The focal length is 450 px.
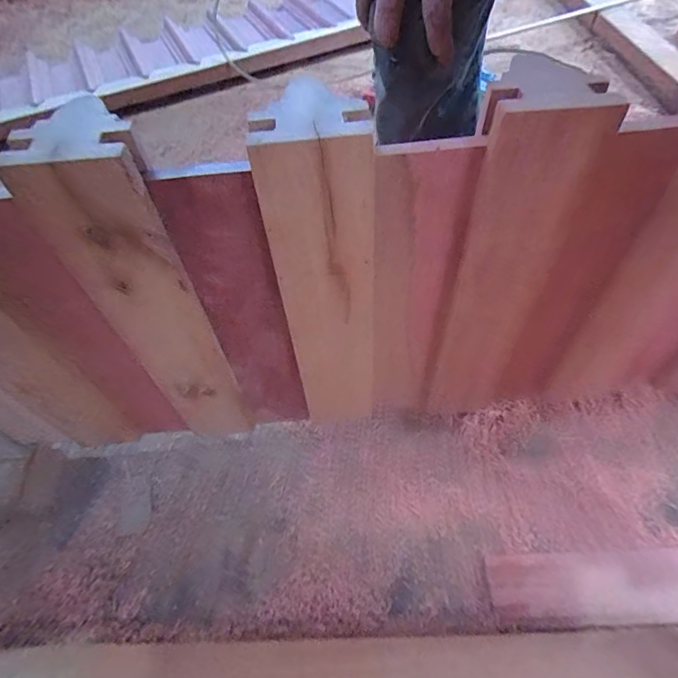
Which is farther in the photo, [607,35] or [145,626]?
[607,35]

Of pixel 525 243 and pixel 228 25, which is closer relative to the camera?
pixel 525 243

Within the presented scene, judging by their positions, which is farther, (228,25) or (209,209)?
(228,25)

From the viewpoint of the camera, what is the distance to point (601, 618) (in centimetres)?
51.0

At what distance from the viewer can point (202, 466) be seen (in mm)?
660

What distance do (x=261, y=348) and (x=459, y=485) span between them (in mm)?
348

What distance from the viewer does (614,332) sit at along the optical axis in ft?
1.47

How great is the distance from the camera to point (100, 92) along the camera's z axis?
1.17 meters

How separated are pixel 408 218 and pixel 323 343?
151 mm

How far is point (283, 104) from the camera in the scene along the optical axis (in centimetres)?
28.2

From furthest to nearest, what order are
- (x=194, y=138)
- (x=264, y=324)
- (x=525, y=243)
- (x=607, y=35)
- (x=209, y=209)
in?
1. (x=607, y=35)
2. (x=194, y=138)
3. (x=264, y=324)
4. (x=525, y=243)
5. (x=209, y=209)

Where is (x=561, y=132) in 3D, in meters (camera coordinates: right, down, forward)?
(0.133, -0.123, 0.271)

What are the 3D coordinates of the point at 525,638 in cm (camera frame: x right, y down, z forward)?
(20.7, 33.2, 50.4)

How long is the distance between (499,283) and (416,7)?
0.784 ft

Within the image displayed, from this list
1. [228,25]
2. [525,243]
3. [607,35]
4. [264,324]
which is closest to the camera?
[525,243]

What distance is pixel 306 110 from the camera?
27.7 centimetres

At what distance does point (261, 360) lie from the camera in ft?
1.55

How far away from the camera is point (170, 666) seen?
51.2 centimetres

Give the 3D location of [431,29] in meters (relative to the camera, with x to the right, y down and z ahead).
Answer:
(0.078, -0.260, 0.382)

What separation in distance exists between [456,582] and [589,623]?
0.479ft

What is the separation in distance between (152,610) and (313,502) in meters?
0.23

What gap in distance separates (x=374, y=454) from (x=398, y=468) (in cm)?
3.9

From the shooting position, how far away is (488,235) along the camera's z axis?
13.22 inches
